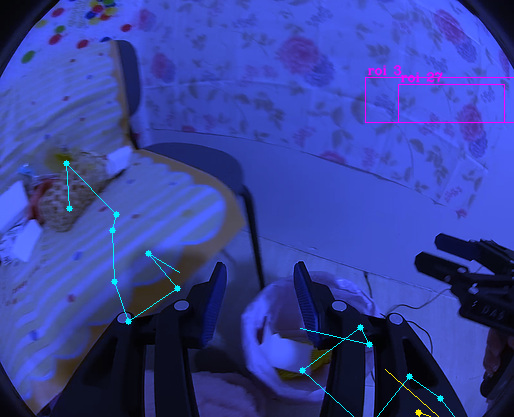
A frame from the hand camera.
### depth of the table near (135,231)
211 mm.

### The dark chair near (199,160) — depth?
331 mm.

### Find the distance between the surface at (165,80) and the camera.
526 mm.

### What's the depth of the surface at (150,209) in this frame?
241 mm.

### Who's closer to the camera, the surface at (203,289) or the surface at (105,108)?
The surface at (203,289).

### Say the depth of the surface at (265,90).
453 mm.

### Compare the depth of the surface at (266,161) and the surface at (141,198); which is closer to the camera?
The surface at (141,198).

